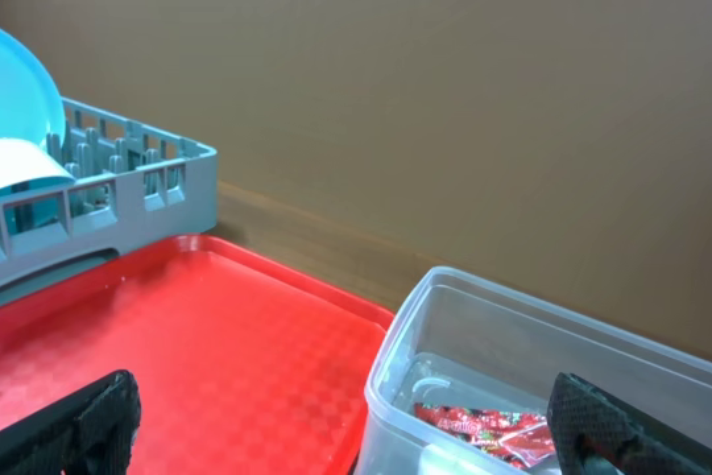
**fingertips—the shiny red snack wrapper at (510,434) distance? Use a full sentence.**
The straight-line distance between the gripper tips and the shiny red snack wrapper at (510,434) is 28.6 centimetres.

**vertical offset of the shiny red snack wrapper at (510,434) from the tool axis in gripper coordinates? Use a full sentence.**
The TCP, moving up or down in the gripper's frame to center on the shiny red snack wrapper at (510,434), needs to go 20.0 centimetres down.

